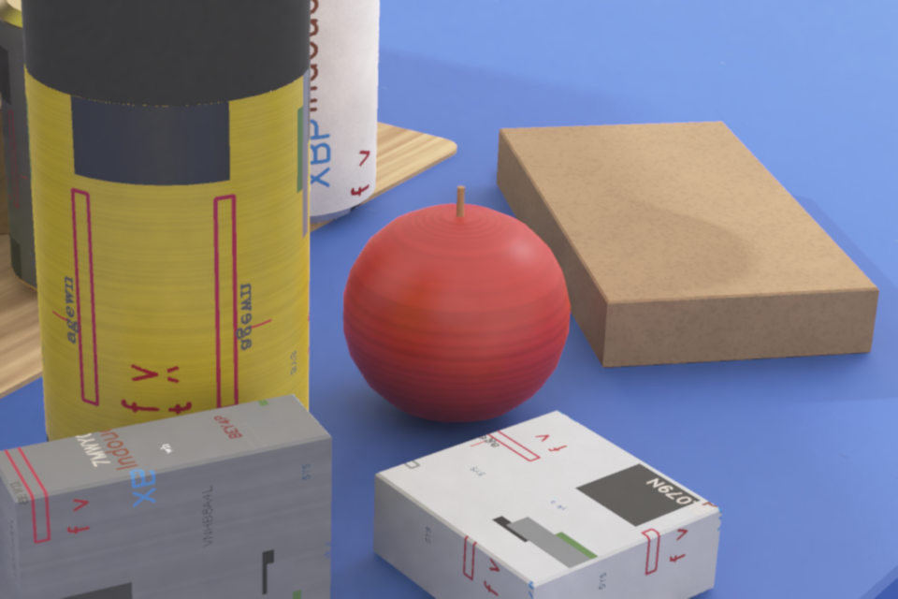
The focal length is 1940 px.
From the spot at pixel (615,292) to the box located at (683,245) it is 0.05 metres.
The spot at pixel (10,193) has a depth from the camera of 0.72 metres.
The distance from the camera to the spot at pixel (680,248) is 0.73 metres.
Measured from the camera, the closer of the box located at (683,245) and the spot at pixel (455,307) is the spot at pixel (455,307).
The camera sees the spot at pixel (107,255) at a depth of 0.51 metres.
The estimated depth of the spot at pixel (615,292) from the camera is 0.69 metres.
